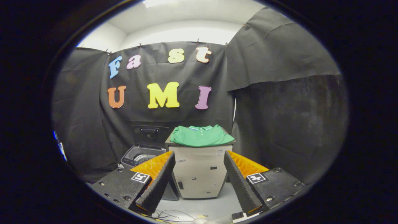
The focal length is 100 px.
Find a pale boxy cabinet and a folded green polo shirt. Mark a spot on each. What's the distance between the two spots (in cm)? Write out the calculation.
Pale boxy cabinet: at (200, 174), depth ≈ 54.0 cm
Folded green polo shirt: at (200, 136), depth ≈ 54.6 cm
Gap in the image plane ≈ 31.4 cm
Depth gap = 54.6 - 54.0 = 0.6 cm
Total distance = √(gap in the image plane² + depth gap²) = √(31.4² + 0.6²) = 31.4 cm
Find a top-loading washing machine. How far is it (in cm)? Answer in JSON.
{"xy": [140, 157], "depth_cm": 66.2}
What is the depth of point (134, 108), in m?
0.974
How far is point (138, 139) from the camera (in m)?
0.738
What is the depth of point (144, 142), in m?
0.743
